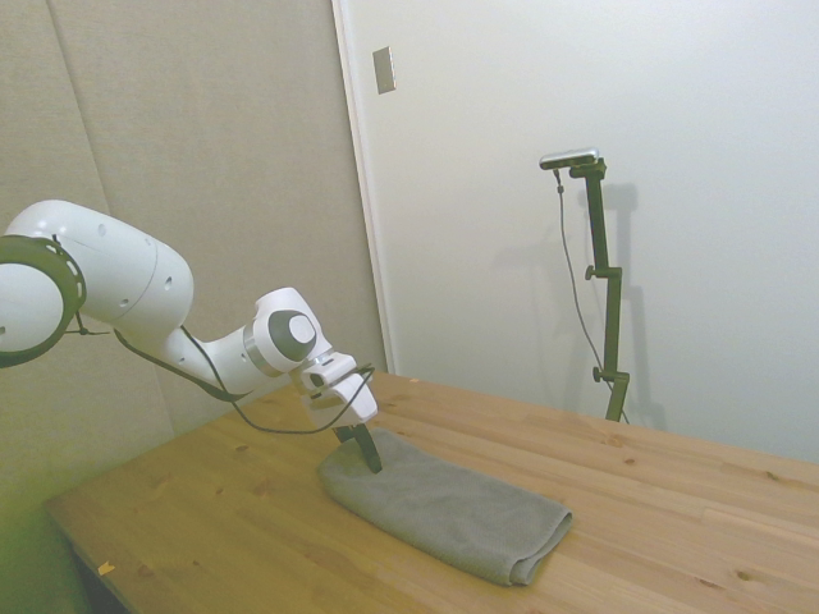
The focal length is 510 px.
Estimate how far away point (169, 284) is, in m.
0.565
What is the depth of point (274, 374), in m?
0.763
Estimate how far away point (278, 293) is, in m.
0.829
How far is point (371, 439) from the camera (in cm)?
85.3
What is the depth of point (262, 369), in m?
0.750
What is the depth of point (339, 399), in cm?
82.1
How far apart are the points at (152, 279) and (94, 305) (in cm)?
6.1
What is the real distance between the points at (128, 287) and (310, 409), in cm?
46.3
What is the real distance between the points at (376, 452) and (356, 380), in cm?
14.1
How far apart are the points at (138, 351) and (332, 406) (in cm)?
31.4
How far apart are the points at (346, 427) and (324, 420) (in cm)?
4.1
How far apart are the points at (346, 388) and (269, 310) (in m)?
0.169
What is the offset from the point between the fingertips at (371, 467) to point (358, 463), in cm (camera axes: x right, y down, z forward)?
-2.4, -0.3, 1.3
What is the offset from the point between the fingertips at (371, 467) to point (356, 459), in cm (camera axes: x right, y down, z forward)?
-2.8, -1.0, 1.2
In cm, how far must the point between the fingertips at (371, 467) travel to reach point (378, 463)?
3.2
